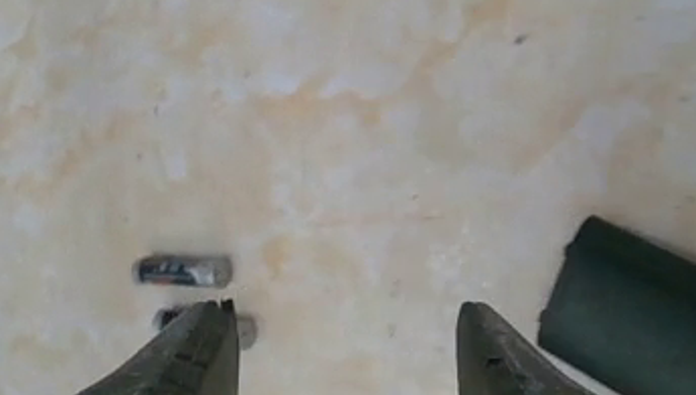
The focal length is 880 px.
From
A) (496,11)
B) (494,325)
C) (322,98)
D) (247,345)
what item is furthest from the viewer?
(247,345)

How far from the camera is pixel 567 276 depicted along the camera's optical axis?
0.23m

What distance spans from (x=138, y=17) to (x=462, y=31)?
136mm

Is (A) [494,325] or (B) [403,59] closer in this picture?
(A) [494,325]

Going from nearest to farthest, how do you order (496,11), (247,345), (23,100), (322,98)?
(496,11) < (322,98) < (247,345) < (23,100)

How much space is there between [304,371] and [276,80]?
3.81 inches

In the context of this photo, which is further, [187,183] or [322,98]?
[187,183]

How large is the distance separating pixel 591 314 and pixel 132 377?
0.15m

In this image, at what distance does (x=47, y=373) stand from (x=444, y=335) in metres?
0.20

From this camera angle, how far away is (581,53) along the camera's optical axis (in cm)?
22.8

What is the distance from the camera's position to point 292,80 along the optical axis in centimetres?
28.5

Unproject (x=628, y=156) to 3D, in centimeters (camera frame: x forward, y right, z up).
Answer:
(22.3, 7.2, 1.0)

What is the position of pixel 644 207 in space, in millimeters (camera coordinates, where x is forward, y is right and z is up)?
(221, 75, -3)

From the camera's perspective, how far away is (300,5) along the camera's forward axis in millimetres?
280

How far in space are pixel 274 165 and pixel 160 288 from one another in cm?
7.4

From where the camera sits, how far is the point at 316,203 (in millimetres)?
283

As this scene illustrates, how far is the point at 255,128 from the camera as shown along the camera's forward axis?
0.970ft

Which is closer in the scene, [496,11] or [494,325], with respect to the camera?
[494,325]

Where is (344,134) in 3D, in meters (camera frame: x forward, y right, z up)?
(0.274, -0.001, 0.020)

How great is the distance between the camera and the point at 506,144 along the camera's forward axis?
242 millimetres

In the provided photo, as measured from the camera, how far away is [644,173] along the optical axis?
22.0cm

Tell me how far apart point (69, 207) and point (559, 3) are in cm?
21.9

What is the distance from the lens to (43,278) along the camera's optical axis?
37.2 cm
